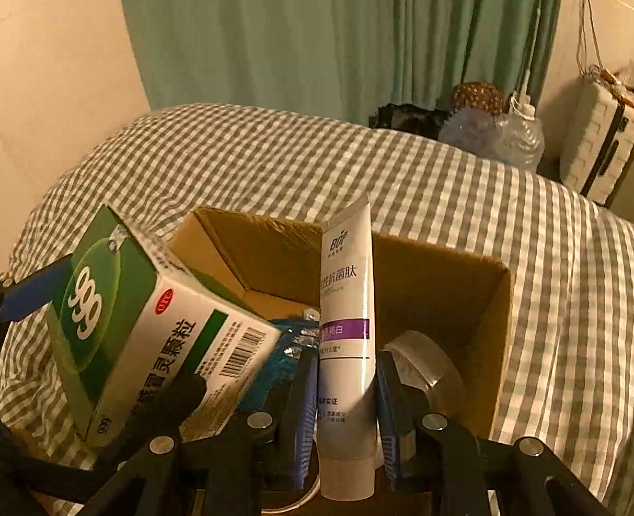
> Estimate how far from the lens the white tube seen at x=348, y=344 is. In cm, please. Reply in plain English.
The distance from the camera to the white tube seen at x=348, y=344 is 10 cm.
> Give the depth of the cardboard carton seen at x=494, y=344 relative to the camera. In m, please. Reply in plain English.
The z-distance from the camera to the cardboard carton seen at x=494, y=344 is 0.15 m.
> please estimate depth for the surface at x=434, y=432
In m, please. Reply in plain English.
The surface at x=434, y=432 has a depth from the camera of 0.07 m.
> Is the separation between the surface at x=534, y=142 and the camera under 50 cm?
no
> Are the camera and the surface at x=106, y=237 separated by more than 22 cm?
no
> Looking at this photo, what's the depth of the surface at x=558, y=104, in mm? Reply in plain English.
Relative to the camera, the surface at x=558, y=104 sits at a depth of 1289 mm.
